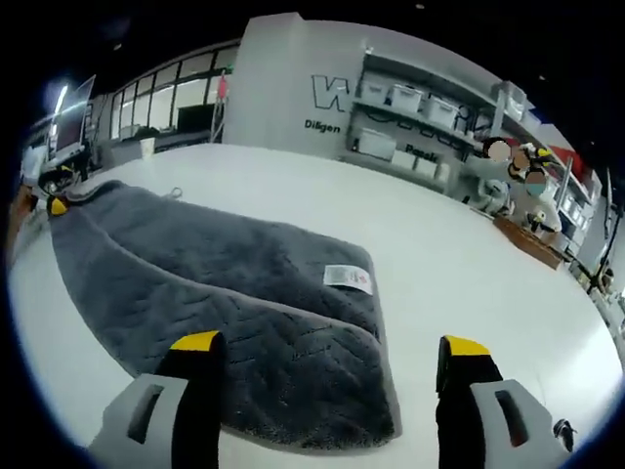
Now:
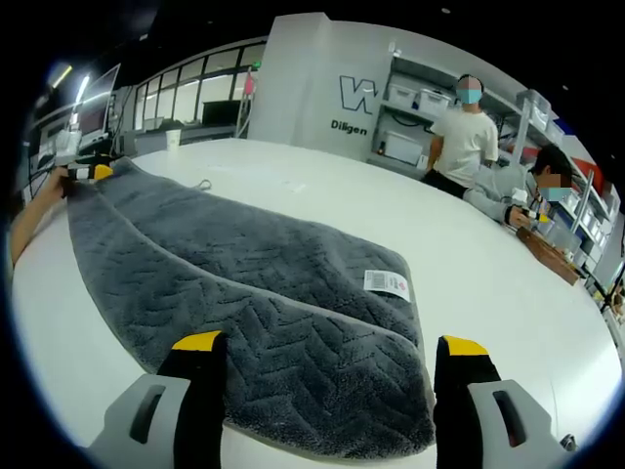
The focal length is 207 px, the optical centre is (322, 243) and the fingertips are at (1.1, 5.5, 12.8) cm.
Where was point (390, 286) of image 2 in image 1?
[349, 280]
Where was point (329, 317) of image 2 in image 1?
[285, 312]
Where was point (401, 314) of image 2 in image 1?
[361, 306]
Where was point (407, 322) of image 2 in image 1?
[366, 315]
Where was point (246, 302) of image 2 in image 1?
[209, 301]
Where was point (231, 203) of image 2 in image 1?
[200, 209]
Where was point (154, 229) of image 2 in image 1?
[129, 238]
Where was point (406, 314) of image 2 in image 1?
[366, 306]
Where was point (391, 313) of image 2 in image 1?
[349, 306]
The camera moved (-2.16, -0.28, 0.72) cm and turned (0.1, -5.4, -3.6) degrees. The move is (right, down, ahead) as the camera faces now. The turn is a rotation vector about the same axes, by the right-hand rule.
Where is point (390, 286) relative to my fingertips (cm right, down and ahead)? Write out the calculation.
Match in image 1: (349, 280)
Lens distortion: too large to triangulate
Depth by eye ≈ 18.9 cm
Right of the camera ≈ 6.5 cm
Down from the camera ≈ 4.2 cm
Offset = (right, down, depth) - fingertips = (6.5, 4.2, 18.9) - (1.1, 5.5, 12.8) = (5.4, -1.3, 6.1) cm
Between the fingers? no
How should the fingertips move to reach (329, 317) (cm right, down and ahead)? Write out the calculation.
Match in image 1: (285, 312)
Lens distortion: too large to triangulate
Depth by eye ≈ 14.3 cm
Right of the camera ≈ 0.5 cm
Down from the camera ≈ 5.4 cm
Offset = (right, down, depth) - fingertips = (0.5, 5.4, 14.3) - (1.1, 5.5, 12.8) = (-0.6, -0.1, 1.5) cm
Between the fingers? no
